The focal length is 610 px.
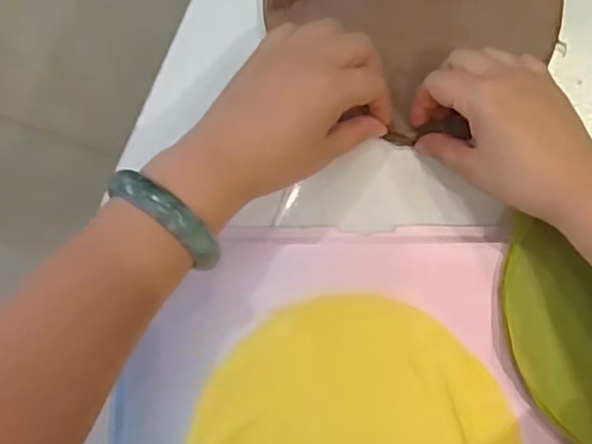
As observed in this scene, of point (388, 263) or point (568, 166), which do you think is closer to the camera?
point (568, 166)

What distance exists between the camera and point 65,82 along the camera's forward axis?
1590mm

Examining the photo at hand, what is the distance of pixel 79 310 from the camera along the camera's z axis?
30.8cm

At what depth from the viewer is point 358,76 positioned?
14.24 inches

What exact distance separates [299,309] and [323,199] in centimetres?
8.7

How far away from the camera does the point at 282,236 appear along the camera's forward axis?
42.2 centimetres

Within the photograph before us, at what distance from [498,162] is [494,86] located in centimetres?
4.6

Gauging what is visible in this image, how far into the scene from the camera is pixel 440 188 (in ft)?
1.371

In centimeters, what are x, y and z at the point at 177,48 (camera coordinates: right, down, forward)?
(-7.8, -12.2, 44.8)

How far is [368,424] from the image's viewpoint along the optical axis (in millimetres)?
379

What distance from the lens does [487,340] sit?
378mm

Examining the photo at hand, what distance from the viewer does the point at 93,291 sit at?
0.314 metres

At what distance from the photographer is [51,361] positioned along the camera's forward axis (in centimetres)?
29.7

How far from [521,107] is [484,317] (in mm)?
137

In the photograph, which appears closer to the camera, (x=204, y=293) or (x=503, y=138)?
(x=503, y=138)

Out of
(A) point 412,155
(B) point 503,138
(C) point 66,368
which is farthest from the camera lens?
(A) point 412,155

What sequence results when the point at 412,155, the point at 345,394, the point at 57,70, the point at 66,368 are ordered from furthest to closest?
1. the point at 57,70
2. the point at 412,155
3. the point at 345,394
4. the point at 66,368

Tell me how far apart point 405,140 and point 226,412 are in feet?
0.688

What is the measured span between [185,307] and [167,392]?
0.052 metres

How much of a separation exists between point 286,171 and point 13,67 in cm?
139.0

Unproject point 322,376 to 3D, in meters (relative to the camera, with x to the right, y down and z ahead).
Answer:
(0.019, 0.095, 0.380)

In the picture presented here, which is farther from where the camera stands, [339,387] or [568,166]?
[339,387]

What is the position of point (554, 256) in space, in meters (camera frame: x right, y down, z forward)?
(0.168, 0.023, 0.371)
